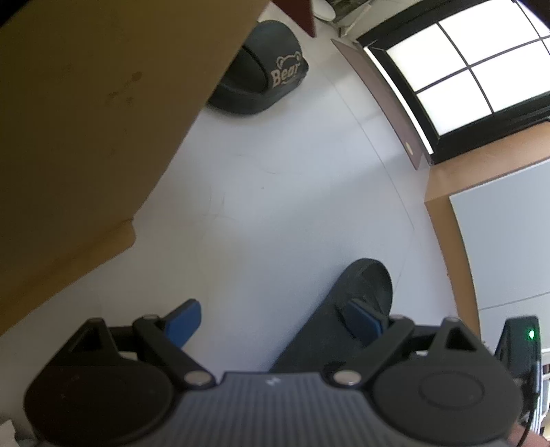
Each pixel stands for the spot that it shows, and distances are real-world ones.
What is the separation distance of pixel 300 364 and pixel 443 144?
1190 mm

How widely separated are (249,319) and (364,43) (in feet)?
4.207

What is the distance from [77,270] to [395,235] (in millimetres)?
517

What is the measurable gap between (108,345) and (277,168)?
10.38 inches

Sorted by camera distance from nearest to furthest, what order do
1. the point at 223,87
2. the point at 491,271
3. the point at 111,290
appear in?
the point at 111,290, the point at 223,87, the point at 491,271

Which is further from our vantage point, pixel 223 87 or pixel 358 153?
pixel 358 153

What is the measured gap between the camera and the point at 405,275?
0.473 meters

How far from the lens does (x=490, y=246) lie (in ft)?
2.035

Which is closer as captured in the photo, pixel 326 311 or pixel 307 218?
pixel 326 311

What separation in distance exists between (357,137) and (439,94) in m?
0.819

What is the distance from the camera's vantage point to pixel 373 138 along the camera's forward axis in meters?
0.558

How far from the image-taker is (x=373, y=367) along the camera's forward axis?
61mm

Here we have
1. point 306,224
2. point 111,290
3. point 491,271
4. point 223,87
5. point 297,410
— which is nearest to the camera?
point 297,410

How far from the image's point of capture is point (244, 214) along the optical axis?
0.247 metres

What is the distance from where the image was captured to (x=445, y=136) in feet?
3.027

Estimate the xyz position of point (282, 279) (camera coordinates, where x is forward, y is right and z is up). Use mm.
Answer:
(258, 7, -46)

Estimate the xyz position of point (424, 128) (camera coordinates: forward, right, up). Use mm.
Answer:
(971, 700, 505)

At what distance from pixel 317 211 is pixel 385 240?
196 mm

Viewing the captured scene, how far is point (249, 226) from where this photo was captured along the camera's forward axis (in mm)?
247

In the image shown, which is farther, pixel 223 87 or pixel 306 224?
pixel 306 224

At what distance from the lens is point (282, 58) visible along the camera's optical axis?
24.9 centimetres

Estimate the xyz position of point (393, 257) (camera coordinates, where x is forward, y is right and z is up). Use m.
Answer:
(0.448, 0.225, -0.042)

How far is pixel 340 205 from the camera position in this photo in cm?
36.6
